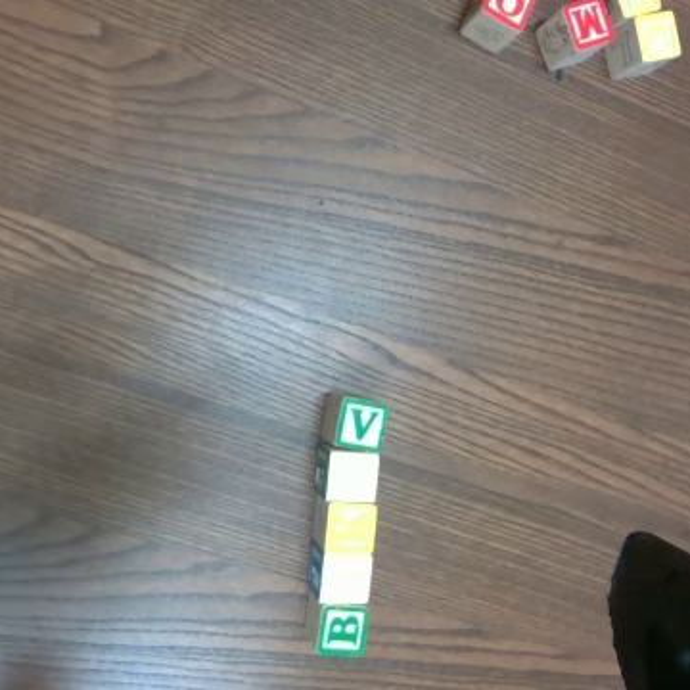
If the gripper were to line up with the small wooden block at pixel x=347, y=470, would it shift left or right?

right

How much approach distance remains between the fingertips and the small wooden block at pixel x=347, y=470? Roughly is fine.

about 225 mm

